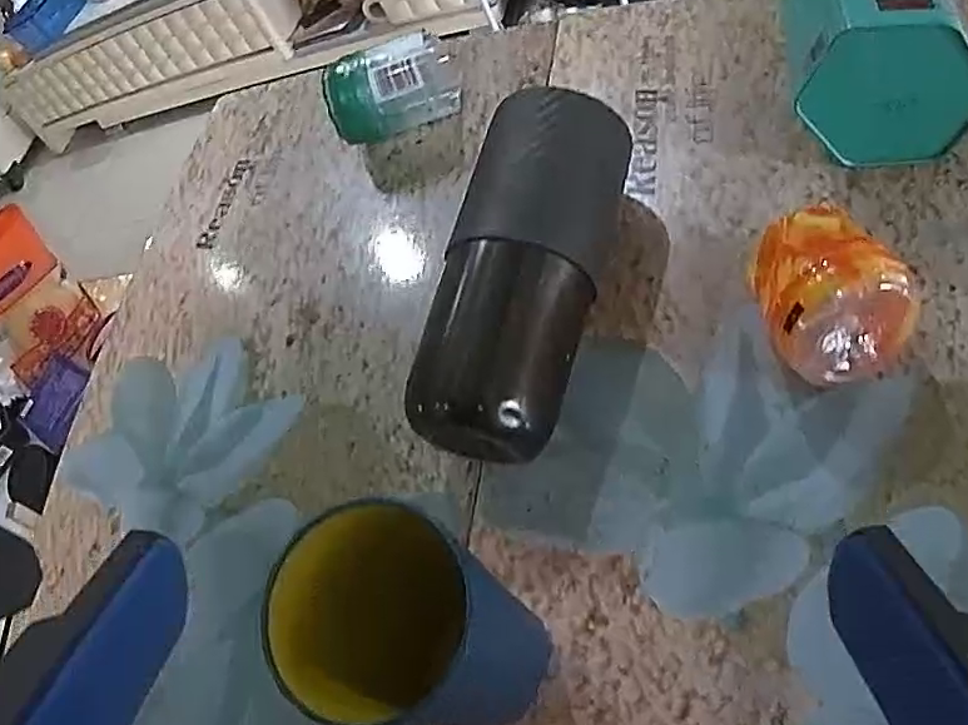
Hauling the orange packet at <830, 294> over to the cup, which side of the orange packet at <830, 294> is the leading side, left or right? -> left
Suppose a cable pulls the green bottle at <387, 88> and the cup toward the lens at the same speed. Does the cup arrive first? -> yes
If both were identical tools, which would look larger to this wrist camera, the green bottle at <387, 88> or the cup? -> the cup
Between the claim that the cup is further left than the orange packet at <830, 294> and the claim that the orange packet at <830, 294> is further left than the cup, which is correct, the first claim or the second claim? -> the first claim
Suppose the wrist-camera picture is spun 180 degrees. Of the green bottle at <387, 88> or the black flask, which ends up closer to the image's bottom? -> the green bottle
